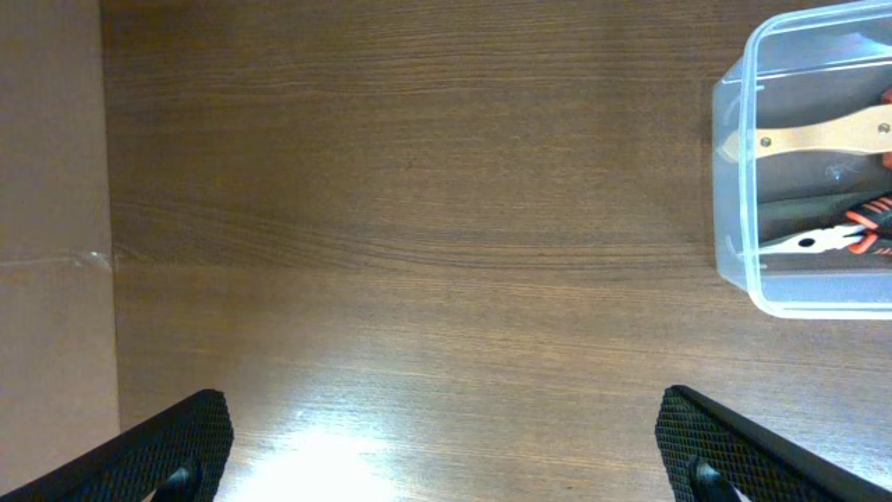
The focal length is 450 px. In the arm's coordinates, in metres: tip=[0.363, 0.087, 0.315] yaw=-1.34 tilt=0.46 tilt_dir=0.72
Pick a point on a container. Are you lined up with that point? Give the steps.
Container: pixel (810, 75)
Spot straight below the gripper: (530, 273)
Gap right in the image ~ 0.214 m
Gap up in the image ~ 0.162 m
Image right, in the arm's axes = (cos(yaw), sin(yaw)) = (cos(-1.34), sin(-1.34)) = (0.229, -0.973)
Image up, in the arm's axes = (-sin(yaw), cos(yaw)) = (0.973, 0.229)
Move = gap right * image right + gap up * image up = 0.214 * (0.229, -0.973) + 0.162 * (0.973, 0.229) = (0.207, -0.171) m
Goal = tip + move = (0.363, 0.087) + (0.207, -0.171) = (0.570, -0.084) m
Distance to move = sqrt(0.207**2 + (-0.171)**2) = 0.268 m
Lined up (within 0.02 m)? 0.268 >= 0.02, so no
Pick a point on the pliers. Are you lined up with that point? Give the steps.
Pliers: pixel (862, 236)
Spot straight below the gripper: (530, 273)
Gap right in the image ~ 0.248 m
Gap up in the image ~ 0.038 m
Image right, in the arm's axes = (cos(yaw), sin(yaw)) = (cos(-1.34), sin(-1.34)) = (0.229, -0.973)
Image up, in the arm's axes = (-sin(yaw), cos(yaw)) = (0.973, 0.229)
Move = gap right * image right + gap up * image up = 0.248 * (0.229, -0.973) + 0.038 * (0.973, 0.229) = (0.094, -0.233) m
Goal = tip + move = (0.363, 0.087) + (0.094, -0.233) = (0.457, -0.146) m
Distance to move = sqrt(0.094**2 + (-0.233)**2) = 0.251 m
Lined up (within 0.02 m)? 0.251 >= 0.02, so no
